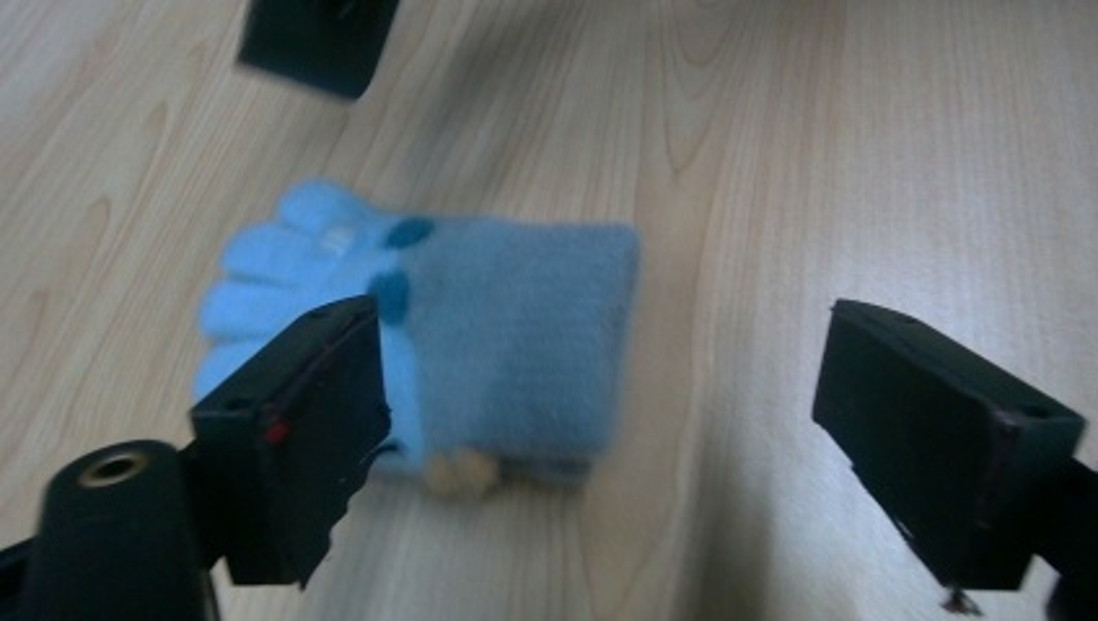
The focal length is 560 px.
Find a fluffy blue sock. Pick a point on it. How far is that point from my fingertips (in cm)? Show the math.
Where the fingertips would meet: at (596, 348), depth ≈ 11.4 cm
Fluffy blue sock: at (506, 293), depth ≈ 13.6 cm
Ahead = object depth − fingertip depth = 13.6 − 11.4 = 2.2 cm
Right of the fingertips ≈ -2.0 cm
Down from the fingertips ≈ -1.2 cm
Total distance = √(ahead² + right² + down²) = √(2.2² + (-2.0)² + (-1.2)²) = 3.2 cm
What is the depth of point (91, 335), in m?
0.195
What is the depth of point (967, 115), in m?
0.167
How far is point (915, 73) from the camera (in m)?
0.177
